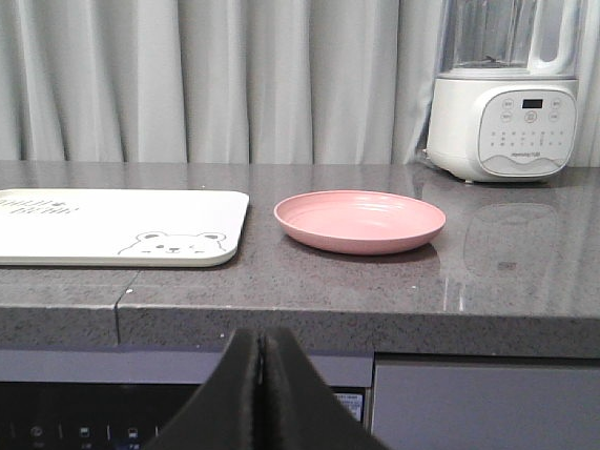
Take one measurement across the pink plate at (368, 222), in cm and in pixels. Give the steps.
Actual size ≈ 18.8 cm
Edge pixels: (276, 216), (440, 228)
Size in pixels = √((440 - 276)² + (228 - 216)²) = 164 px
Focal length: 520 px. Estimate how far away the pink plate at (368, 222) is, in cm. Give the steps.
Distance = focal length × actual size / size in pixels = 520 × 18.8 / 164 = 59.6 cm
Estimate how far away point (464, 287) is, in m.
0.479
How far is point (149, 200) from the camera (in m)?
0.750
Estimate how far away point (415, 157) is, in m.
1.022
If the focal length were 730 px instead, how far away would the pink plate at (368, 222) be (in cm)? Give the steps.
Distance = focal length × actual size / size in pixels = 730 × 18.8 / 164 = 83.7 cm
